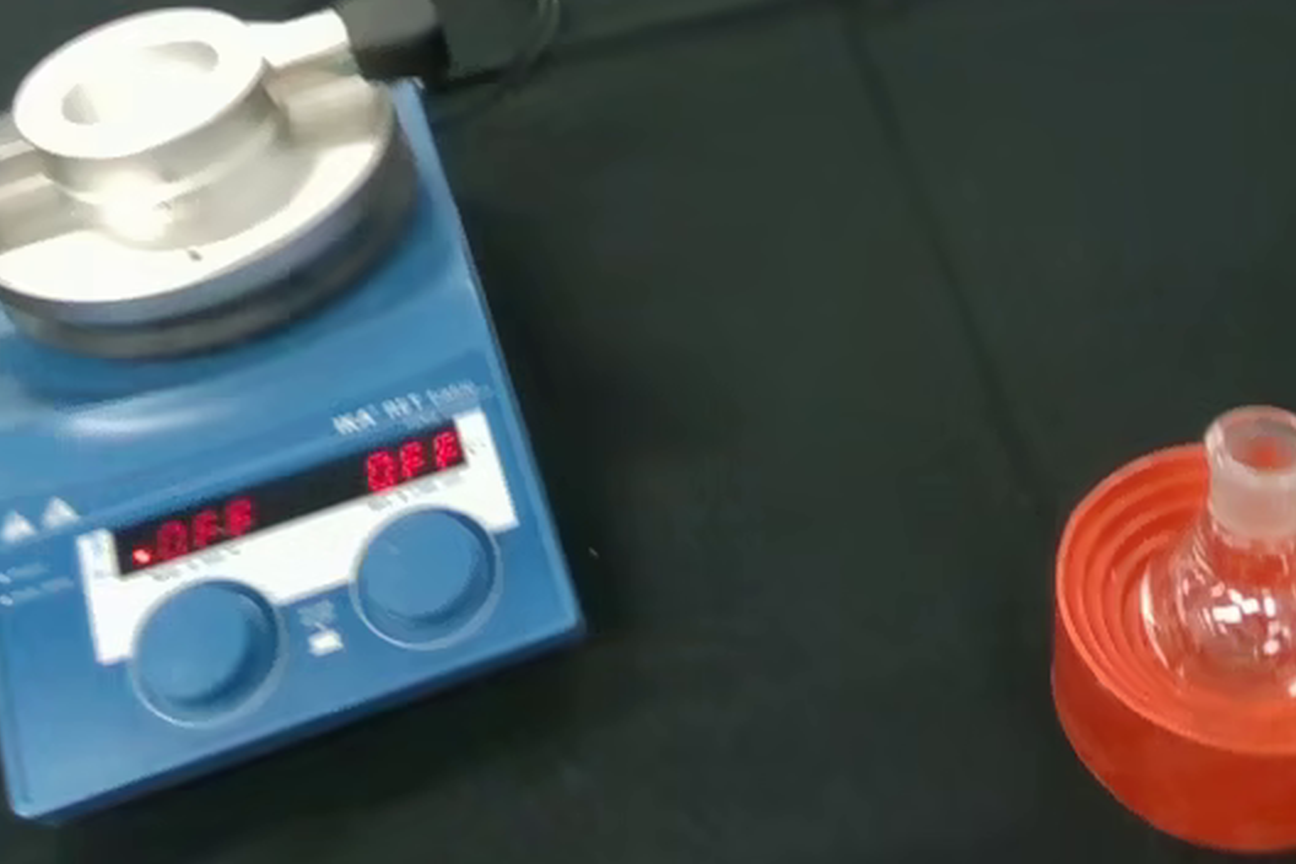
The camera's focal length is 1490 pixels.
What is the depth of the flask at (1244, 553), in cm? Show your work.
True span ≈ 7.4 cm
Opposite edges: (1244, 408), (1244, 695)
Span in pixels = 695 - 408 = 287 px
Depth = focal length * true span / span in pixels = 1490 * 7.4 / 287 = 38.4 cm
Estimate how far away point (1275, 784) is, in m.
0.36
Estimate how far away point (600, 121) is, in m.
0.63
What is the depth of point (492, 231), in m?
0.59
